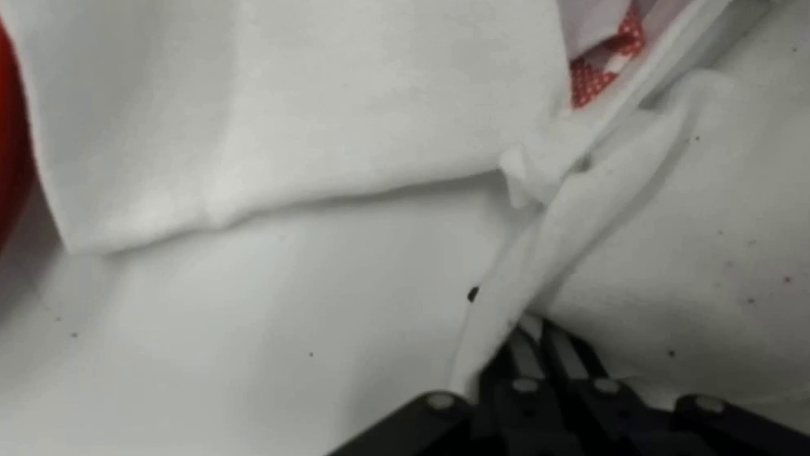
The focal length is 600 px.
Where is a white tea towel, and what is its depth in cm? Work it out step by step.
Position in the image: (224, 108)
Edges: (32, 125), (536, 125)
Size in pixels = 536 - 32 = 504 px
Physical size ≈ 12.9 cm
Distance from the camera = focal length · physical size / size in pixels = 600 · 12.9 / 504 = 15.4 cm
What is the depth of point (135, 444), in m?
0.200
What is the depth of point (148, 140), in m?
0.160
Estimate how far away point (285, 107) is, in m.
0.163
